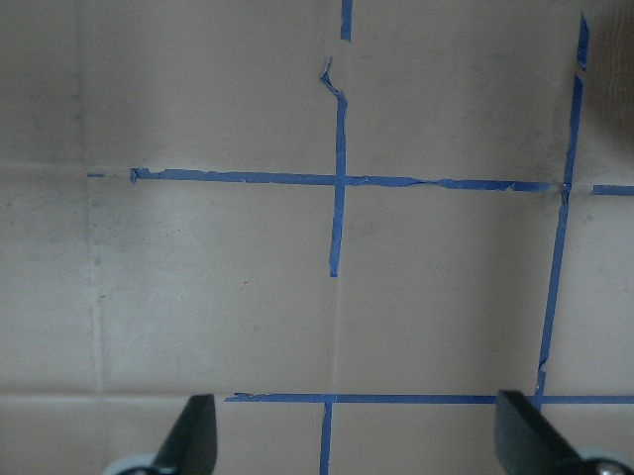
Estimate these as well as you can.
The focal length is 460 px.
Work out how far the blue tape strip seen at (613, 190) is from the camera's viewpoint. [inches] 19.0
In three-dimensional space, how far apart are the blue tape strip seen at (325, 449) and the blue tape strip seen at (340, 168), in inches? 12.4
